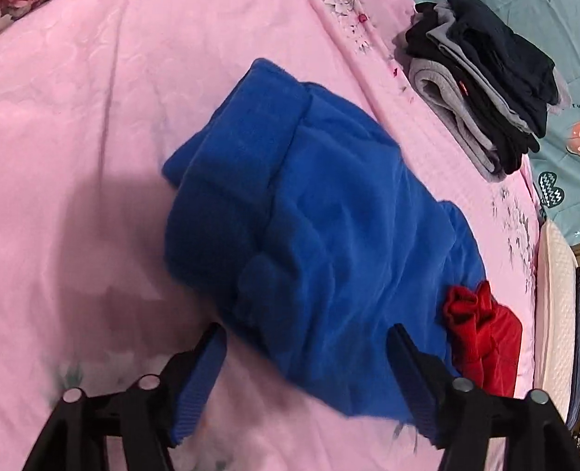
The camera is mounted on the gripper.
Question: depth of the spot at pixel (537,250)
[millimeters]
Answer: About 579 millimeters

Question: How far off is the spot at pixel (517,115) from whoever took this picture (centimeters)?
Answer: About 27.7 centimeters

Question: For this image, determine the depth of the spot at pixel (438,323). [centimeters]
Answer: About 19.1 centimeters

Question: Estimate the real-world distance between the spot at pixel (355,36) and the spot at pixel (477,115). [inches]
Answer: About 7.6 inches

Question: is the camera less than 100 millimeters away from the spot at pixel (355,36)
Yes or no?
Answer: No

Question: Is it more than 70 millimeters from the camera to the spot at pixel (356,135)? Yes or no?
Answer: Yes

